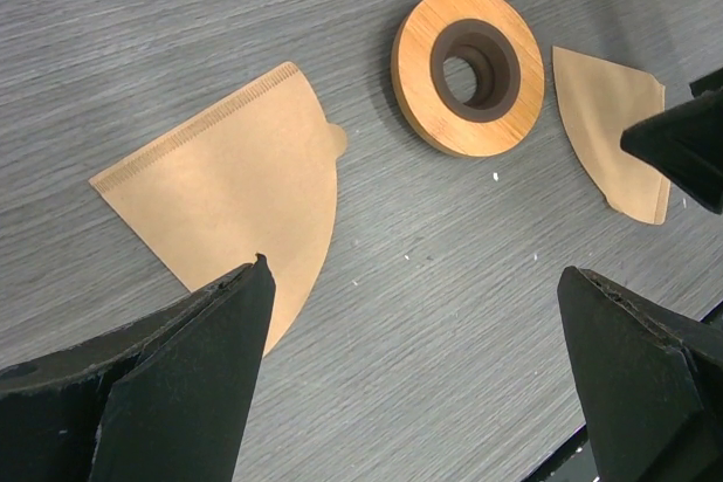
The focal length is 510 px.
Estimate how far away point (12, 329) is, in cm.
21.6
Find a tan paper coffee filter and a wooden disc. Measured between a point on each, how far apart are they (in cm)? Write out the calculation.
Tan paper coffee filter: at (220, 194), depth ≈ 25.4 cm
Wooden disc: at (465, 26), depth ≈ 29.2 cm
Gap in the image plane ≈ 16.0 cm
Depth gap = 29.2 − 25.4 = 3.8 cm
Distance = √(gap in the image plane² + depth gap²) = √(16.0² + 3.8²) = 16.4 cm
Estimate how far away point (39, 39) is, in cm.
22.2
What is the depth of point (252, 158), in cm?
26.1
